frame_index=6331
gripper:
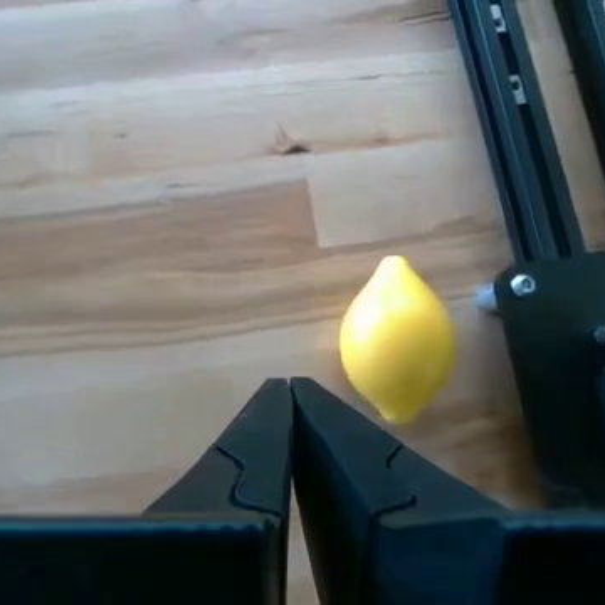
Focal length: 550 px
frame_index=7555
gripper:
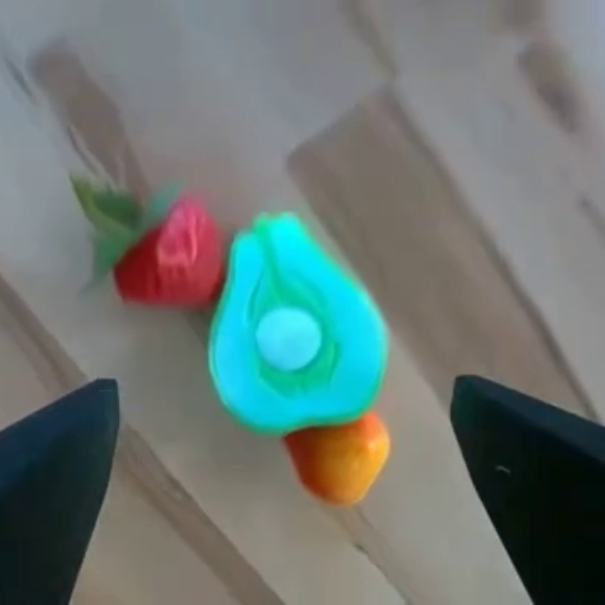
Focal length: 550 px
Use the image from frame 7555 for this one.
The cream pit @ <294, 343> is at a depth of 145 mm.
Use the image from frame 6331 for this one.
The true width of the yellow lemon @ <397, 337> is 48 mm.
